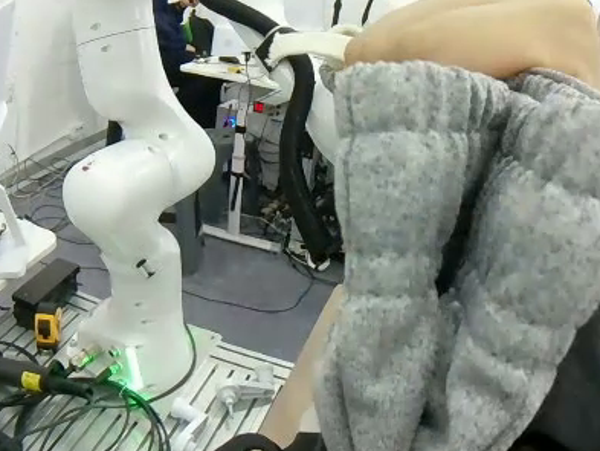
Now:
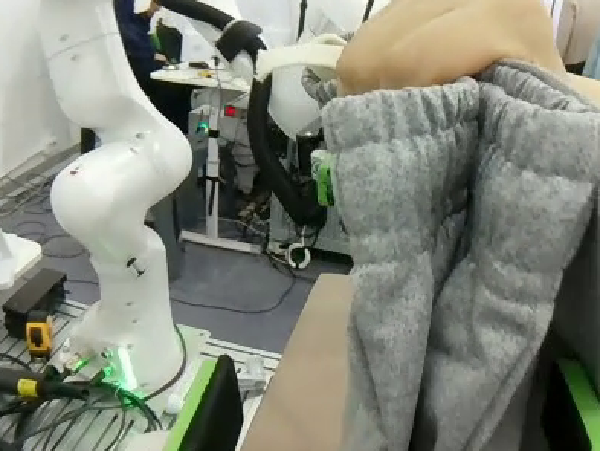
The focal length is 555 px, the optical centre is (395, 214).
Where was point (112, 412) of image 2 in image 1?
[116, 411]
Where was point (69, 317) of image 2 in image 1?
[79, 310]
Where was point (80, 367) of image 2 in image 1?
[86, 364]
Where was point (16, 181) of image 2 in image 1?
[39, 163]
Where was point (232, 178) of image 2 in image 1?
[257, 174]
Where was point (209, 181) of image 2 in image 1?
[234, 176]
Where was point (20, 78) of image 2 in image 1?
[49, 62]
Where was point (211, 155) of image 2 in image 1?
[237, 150]
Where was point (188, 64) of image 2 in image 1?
[218, 59]
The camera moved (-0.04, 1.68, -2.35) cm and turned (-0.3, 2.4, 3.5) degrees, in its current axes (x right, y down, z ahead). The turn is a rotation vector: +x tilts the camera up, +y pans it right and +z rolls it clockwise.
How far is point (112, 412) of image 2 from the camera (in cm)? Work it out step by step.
Same point in image 1: (116, 411)
Lens distortion: too large to triangulate
Depth by eye ~ 72.1 cm
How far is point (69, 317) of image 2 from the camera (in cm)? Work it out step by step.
Same point in image 1: (79, 310)
Lens distortion: too large to triangulate
Depth by eye ~ 88.0 cm
